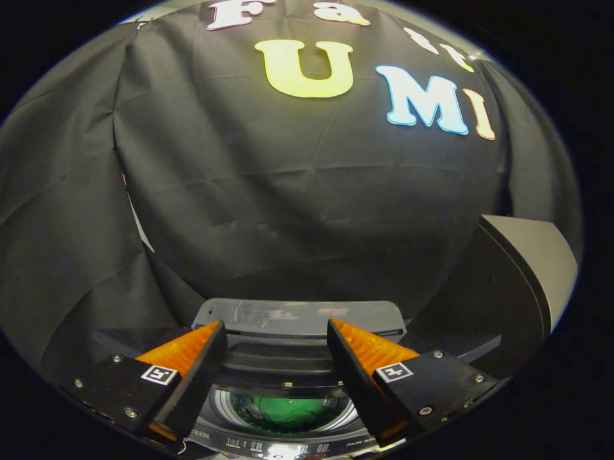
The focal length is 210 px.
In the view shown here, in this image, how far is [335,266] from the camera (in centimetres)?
80.4

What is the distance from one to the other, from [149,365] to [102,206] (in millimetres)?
584

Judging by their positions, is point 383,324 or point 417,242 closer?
point 383,324

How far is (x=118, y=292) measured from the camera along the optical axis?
405 mm

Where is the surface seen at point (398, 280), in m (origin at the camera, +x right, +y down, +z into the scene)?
(0.432, 0.264, 0.890)

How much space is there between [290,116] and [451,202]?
0.735 metres

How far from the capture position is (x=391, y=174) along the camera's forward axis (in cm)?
67.9

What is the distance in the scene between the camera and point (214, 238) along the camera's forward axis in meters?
0.628

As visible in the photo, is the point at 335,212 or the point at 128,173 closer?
the point at 128,173

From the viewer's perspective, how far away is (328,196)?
679 mm

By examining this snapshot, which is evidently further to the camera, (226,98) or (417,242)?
(417,242)

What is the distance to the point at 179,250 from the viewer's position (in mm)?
598

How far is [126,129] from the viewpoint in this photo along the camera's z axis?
0.363 metres

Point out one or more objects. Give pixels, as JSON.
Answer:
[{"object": "raised lid", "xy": [511, 281]}, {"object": "washing machine drum", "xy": [280, 418]}]

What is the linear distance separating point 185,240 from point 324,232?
0.469 meters

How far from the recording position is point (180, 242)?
1.922ft

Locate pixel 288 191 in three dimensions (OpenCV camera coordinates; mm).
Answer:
(-55, -139, 645)

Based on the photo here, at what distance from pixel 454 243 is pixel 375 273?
1.468 ft
